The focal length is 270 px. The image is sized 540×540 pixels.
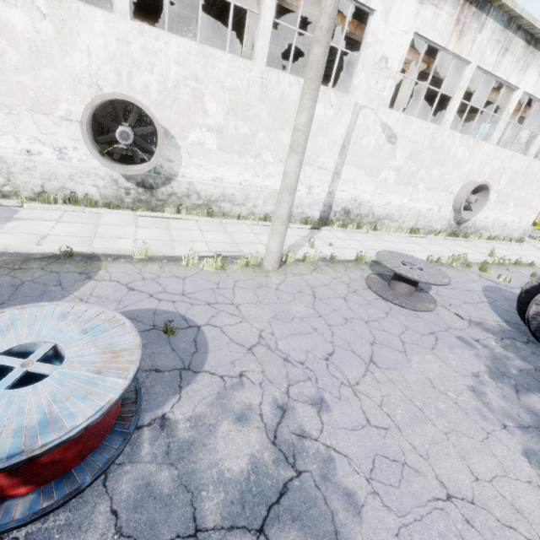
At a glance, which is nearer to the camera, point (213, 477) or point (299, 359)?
point (213, 477)

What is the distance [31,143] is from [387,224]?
15086 mm

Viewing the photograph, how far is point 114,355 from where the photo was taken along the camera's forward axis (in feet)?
9.81

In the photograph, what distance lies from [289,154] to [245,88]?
15.4ft

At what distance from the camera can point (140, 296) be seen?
543cm

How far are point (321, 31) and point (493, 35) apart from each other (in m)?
12.0

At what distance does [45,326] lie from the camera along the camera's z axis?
314 cm

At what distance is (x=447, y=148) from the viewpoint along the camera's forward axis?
13828mm

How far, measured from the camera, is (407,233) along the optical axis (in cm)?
1502

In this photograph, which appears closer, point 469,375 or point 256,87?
point 469,375

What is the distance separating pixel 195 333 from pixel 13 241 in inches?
200

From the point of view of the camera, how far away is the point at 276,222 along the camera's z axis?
280 inches

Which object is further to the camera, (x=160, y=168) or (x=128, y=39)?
(x=160, y=168)

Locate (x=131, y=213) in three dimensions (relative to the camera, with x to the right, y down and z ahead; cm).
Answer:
(-472, -194, 919)

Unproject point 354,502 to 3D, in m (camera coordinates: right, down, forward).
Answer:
(0.93, 2.56, 2.97)

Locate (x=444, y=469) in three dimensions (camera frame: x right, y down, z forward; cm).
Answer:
(227, 260, 352)

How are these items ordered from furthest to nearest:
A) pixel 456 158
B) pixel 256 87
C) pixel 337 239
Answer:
pixel 456 158 > pixel 337 239 > pixel 256 87

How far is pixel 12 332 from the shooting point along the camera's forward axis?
297 centimetres

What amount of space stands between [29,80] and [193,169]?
4759mm

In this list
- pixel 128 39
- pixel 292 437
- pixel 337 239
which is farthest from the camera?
pixel 337 239

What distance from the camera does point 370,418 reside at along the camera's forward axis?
13.1 ft

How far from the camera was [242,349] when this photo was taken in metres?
4.69

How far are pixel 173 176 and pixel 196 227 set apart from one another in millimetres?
2092
